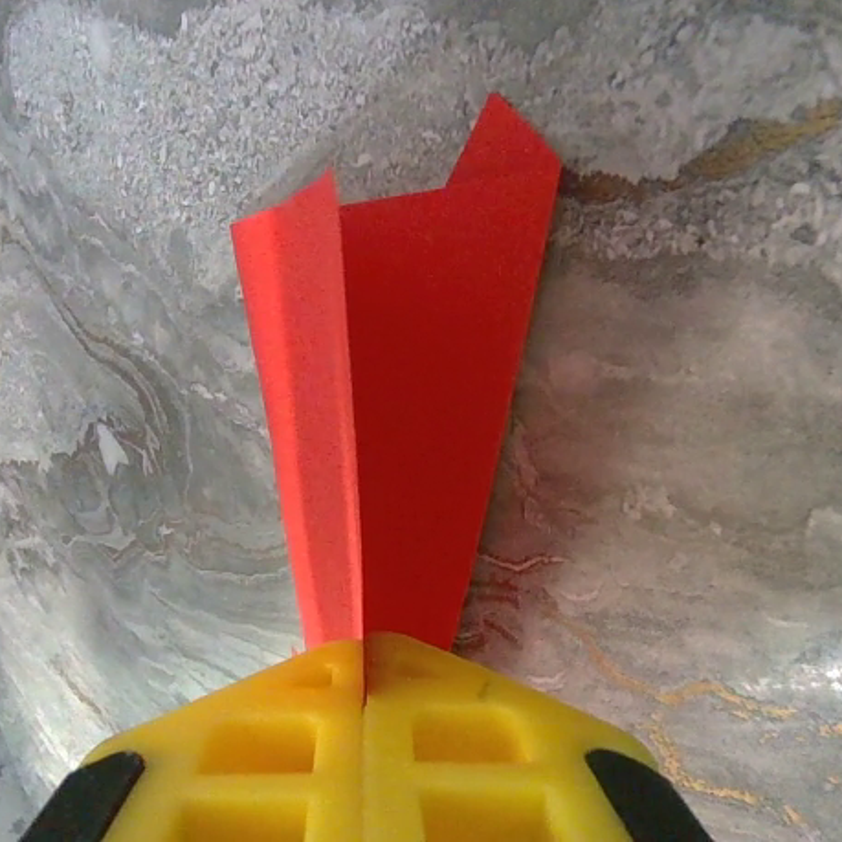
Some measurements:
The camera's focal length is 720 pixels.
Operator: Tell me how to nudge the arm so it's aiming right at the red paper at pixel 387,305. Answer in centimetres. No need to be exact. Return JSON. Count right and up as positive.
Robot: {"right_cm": 0, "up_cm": 4}
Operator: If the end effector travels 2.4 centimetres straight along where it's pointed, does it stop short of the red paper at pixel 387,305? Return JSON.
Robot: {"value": true}
